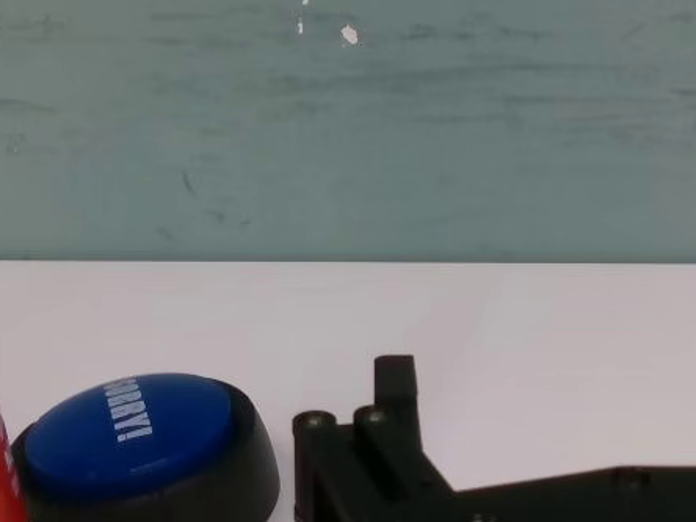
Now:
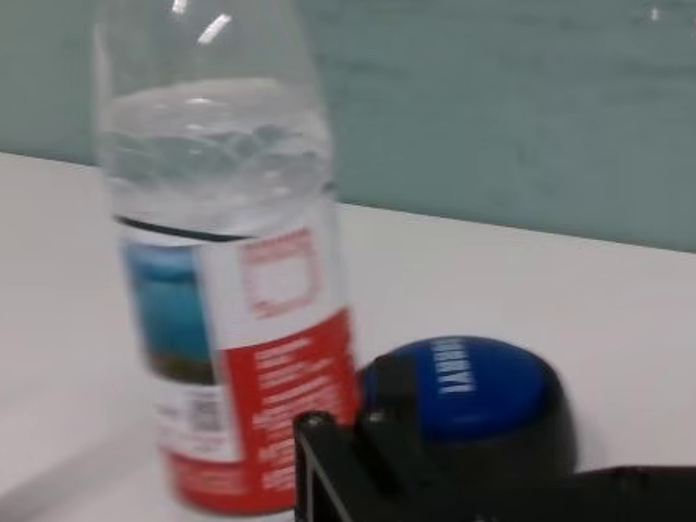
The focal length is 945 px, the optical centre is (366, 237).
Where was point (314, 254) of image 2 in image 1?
out of view
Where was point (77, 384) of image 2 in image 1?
out of view
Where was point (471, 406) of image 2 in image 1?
[155, 450]
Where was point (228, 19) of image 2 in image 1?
out of view
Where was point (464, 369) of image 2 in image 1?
[143, 409]
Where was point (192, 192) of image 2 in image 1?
out of view
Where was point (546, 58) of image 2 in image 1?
[199, 78]
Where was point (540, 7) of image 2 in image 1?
[185, 25]
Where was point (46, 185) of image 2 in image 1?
out of view
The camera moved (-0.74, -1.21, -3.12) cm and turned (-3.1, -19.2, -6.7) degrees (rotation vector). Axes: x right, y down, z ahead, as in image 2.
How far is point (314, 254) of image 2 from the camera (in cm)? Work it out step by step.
Same point in image 1: out of view, so can't triangulate
Depth by eye ≈ 26.1 cm
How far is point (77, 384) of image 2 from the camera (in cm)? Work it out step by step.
Same point in image 1: out of view, so can't triangulate
Depth by eye ≈ 44.3 cm
